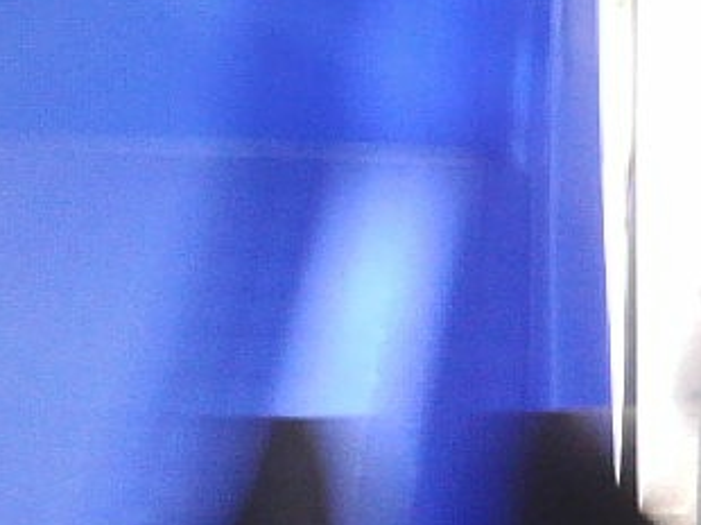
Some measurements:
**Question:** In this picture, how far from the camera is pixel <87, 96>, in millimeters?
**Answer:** 525

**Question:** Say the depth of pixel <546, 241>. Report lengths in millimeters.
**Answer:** 270

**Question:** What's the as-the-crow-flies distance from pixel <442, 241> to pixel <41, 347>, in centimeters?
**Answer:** 17.0

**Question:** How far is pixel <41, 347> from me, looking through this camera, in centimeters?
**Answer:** 46.2

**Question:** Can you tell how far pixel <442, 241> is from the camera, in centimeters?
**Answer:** 48.4

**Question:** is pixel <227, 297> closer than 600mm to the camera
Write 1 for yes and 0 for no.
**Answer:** 1

